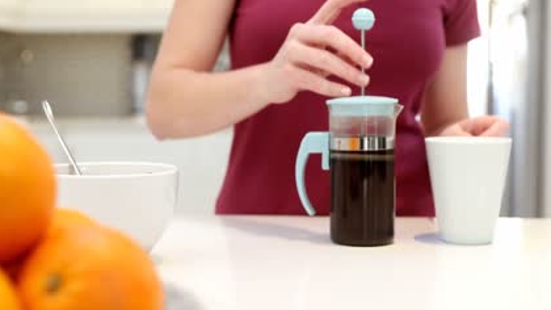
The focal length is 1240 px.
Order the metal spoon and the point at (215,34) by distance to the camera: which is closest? the metal spoon
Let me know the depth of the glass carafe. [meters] ~1.21 metres
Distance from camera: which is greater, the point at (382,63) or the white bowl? the point at (382,63)
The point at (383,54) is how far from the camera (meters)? ~1.53 metres
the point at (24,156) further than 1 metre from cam no
